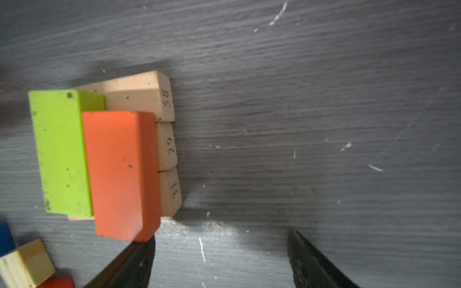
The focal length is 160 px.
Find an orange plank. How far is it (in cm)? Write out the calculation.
Location: (119, 171)
Edges: (117, 111), (130, 240)
Size in pixels = √((130 - 117)² + (240 - 111)²) = 130 px
Real size ≈ 5.8 cm
Distance from the camera = focal length × real size / size in pixels = 160 × 5.8 / 130 = 7.1 cm
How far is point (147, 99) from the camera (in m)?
0.085
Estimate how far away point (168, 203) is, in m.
0.092
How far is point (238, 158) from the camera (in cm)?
9.6
